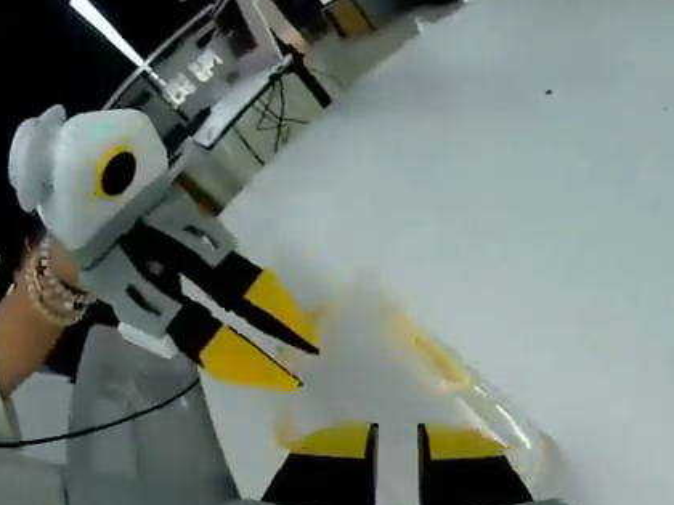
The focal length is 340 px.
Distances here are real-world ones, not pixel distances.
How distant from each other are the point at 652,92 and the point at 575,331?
336 mm

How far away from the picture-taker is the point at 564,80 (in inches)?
13.44

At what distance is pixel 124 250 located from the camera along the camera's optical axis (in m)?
0.167

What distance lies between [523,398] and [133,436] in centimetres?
41.2

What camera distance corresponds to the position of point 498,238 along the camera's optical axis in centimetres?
27.5

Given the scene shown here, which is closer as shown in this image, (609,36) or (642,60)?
(642,60)

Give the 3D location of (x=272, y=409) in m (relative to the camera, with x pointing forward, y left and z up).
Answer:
(0.318, 0.071, -0.158)

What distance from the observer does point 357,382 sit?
0.277 meters

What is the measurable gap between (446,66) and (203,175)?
1940mm

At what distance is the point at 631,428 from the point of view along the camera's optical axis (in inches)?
4.99

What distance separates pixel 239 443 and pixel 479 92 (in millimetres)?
558

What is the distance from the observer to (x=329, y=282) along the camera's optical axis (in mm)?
374

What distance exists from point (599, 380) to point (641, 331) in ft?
0.155

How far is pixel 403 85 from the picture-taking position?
58.9 centimetres

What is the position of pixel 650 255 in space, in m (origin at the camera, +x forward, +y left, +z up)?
(0.174, -0.233, 0.002)

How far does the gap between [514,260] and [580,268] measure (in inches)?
2.24

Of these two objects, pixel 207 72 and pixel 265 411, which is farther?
pixel 207 72

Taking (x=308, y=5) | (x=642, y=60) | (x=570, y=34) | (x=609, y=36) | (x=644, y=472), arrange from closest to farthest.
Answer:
(x=644, y=472)
(x=642, y=60)
(x=609, y=36)
(x=570, y=34)
(x=308, y=5)

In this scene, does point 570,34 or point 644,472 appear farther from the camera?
point 570,34

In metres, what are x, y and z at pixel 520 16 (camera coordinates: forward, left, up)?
(0.540, -0.378, 0.542)

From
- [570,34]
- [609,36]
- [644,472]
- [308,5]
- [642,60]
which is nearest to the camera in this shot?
[644,472]

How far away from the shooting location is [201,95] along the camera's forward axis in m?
5.013

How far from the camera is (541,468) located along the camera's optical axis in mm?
151
